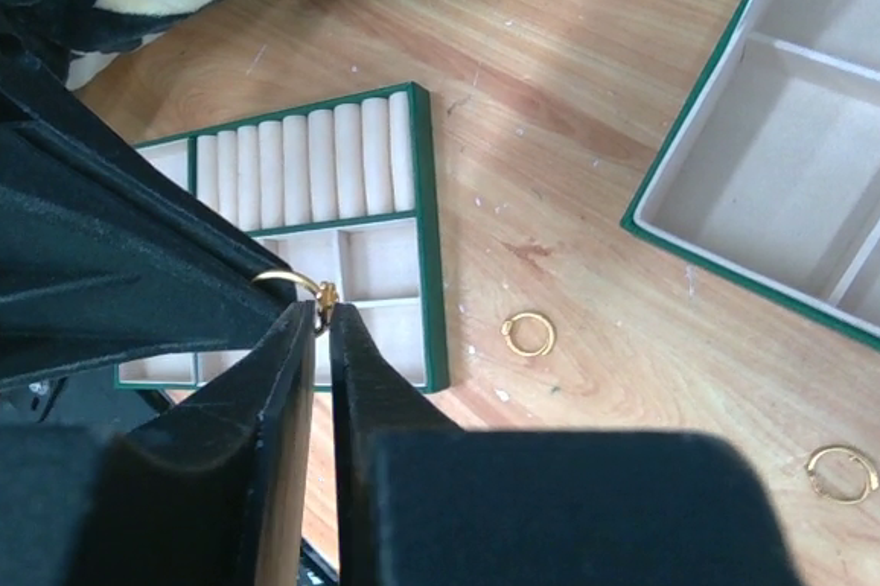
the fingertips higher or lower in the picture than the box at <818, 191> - Lower.
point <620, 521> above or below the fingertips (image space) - Below.
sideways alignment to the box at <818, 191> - Right: 0.194 metres.
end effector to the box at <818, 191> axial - 0.101 metres.
